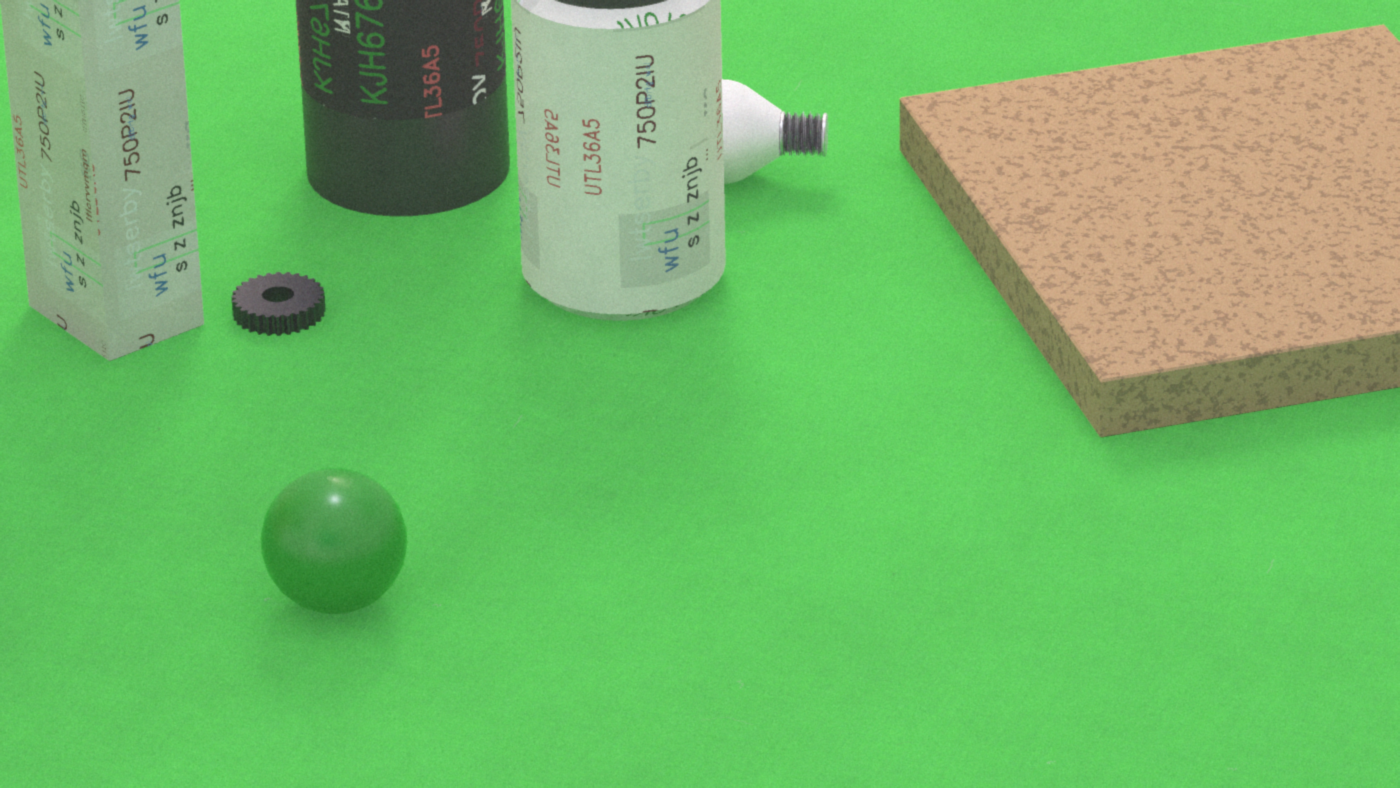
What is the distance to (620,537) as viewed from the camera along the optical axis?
174.0 centimetres

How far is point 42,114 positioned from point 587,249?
19.5 centimetres

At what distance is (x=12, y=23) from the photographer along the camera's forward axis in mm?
1818

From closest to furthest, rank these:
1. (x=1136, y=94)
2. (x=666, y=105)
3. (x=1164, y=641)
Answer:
1. (x=1164, y=641)
2. (x=666, y=105)
3. (x=1136, y=94)

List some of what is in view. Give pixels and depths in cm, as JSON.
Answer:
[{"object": "ball", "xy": [333, 540], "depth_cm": 167.4}, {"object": "box", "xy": [1187, 222], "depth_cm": 187.2}]

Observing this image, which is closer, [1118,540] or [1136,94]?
[1118,540]

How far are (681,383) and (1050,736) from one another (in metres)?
0.249

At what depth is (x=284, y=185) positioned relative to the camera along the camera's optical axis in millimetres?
1958

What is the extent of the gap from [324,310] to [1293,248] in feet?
1.128

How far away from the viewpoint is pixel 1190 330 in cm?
180.5

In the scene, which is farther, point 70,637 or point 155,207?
point 155,207

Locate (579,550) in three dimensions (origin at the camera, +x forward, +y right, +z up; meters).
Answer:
(1.734, -0.040, -0.052)

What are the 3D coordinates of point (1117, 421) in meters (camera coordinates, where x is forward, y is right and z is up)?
(1.787, 0.142, -0.009)

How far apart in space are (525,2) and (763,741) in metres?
0.313

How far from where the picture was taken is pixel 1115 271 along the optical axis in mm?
1842

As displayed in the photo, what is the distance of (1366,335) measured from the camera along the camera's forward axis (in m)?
1.800

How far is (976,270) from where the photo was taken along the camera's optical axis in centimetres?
189.2

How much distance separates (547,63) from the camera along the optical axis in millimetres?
1816
